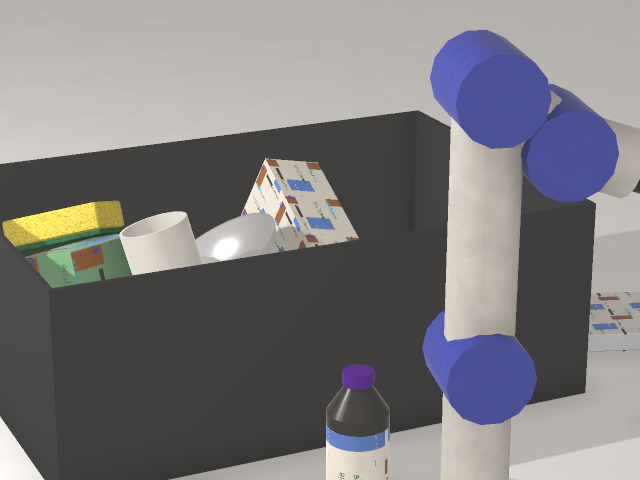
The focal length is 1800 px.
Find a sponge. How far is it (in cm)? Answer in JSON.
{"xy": [64, 226], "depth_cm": 194.3}
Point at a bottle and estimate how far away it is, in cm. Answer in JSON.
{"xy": [357, 429], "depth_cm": 169.3}
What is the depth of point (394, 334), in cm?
184.8
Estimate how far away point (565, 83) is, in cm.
322.4
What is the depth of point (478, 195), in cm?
149.4
